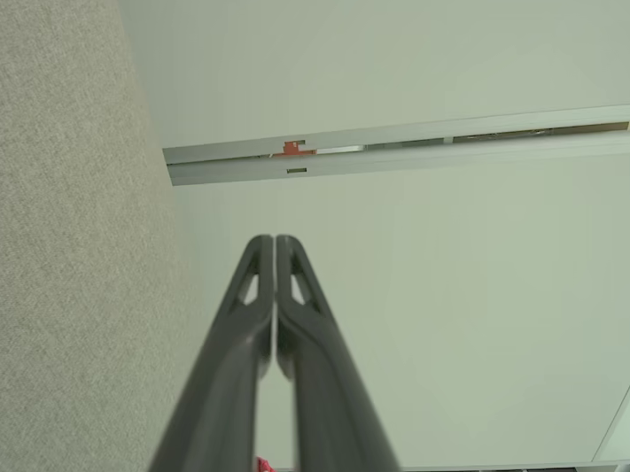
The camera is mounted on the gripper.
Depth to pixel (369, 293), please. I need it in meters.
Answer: approximately 0.919 meters
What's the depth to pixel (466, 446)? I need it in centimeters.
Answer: approximately 121.2 centimeters
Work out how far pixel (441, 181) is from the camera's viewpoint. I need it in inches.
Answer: approximately 30.7 inches
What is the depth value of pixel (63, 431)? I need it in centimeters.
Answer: approximately 22.0 centimeters
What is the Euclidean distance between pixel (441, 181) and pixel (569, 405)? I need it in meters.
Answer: approximately 0.713 meters
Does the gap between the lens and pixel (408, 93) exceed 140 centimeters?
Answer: no
